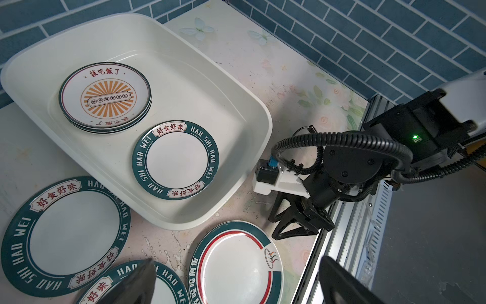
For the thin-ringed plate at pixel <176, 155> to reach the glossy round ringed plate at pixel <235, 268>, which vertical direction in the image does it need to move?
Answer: down
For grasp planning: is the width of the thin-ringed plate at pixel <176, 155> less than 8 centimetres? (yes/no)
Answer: no
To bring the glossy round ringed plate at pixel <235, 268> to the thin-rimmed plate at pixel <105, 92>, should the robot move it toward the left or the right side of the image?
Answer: left
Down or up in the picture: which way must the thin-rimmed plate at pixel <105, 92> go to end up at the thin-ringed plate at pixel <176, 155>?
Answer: down
